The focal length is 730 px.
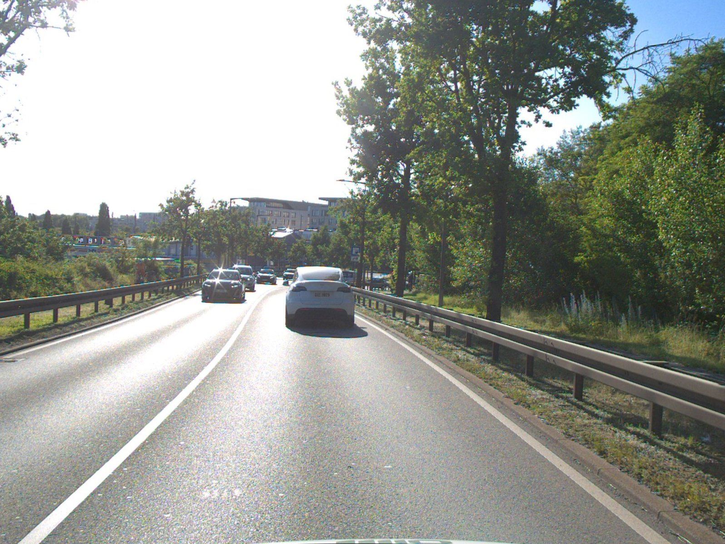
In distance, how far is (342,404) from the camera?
843 cm

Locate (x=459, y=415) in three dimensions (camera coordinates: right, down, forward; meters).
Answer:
(1.04, 1.46, 7.86)

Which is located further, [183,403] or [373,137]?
[373,137]

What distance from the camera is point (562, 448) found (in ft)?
21.1

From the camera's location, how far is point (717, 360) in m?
13.3

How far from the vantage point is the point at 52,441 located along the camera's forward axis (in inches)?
259

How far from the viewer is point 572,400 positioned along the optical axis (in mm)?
8526

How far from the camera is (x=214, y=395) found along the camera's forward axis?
887 centimetres

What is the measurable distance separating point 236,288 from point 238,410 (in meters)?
27.1

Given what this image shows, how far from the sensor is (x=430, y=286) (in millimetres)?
48564

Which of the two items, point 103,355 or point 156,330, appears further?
point 156,330

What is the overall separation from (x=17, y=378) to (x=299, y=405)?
4306 mm

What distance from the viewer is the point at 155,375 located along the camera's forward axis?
10.5 meters

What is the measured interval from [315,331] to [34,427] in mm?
11629

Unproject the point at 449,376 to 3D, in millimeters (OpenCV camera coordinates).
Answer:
(1282, 1463, 10764)

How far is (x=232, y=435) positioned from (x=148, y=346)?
8.19 m

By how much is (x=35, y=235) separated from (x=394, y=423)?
29637mm

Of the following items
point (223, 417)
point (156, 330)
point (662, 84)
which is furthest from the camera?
point (156, 330)

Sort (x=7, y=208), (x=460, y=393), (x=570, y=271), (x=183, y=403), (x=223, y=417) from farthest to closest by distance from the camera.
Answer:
(x=7, y=208), (x=570, y=271), (x=460, y=393), (x=183, y=403), (x=223, y=417)

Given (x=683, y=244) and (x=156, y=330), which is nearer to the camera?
(x=156, y=330)

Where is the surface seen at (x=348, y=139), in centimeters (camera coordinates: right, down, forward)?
(-55, -481, 2794)

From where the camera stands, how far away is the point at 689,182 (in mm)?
19955

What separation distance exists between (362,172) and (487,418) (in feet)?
68.3
